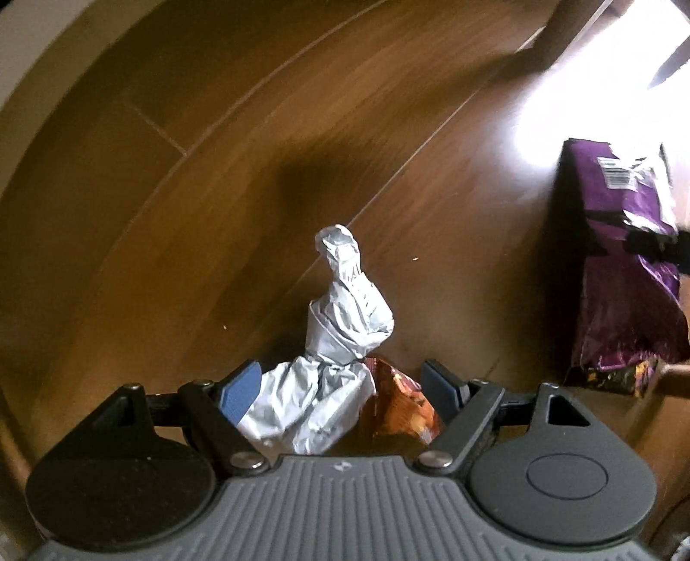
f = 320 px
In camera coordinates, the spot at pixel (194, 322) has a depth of 21 cm.
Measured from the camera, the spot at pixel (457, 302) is 21 cm away.
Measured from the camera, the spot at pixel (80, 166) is 23 cm away.
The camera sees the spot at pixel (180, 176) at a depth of 22 cm.
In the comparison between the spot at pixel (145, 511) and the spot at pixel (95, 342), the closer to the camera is the spot at pixel (145, 511).
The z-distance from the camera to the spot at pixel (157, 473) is 5 cm.
